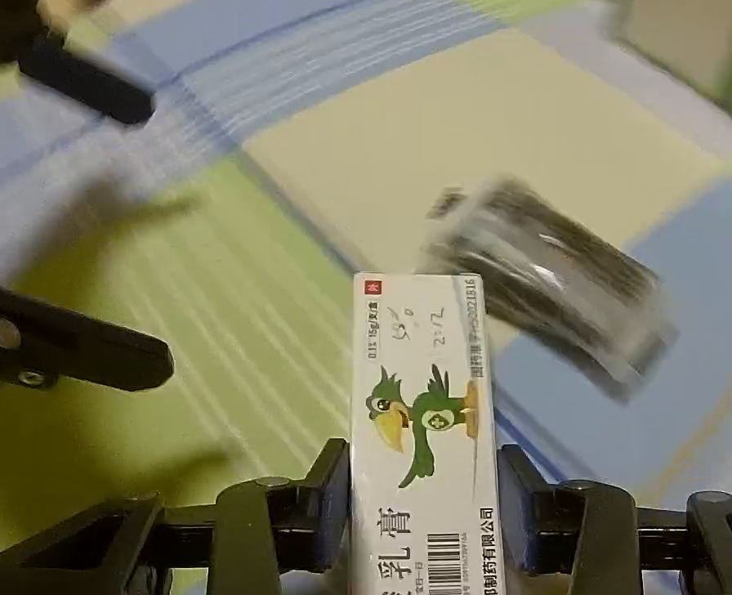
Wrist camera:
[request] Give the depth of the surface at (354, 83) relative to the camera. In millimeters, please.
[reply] about 287 millimeters
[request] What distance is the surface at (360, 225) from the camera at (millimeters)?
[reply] about 235 millimeters
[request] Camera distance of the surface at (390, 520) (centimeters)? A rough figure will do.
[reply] about 13 centimeters
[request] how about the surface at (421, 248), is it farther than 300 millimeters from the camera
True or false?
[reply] false
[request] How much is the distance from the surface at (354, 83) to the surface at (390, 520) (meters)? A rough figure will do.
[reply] about 0.22 meters
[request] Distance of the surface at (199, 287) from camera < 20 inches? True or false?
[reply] true
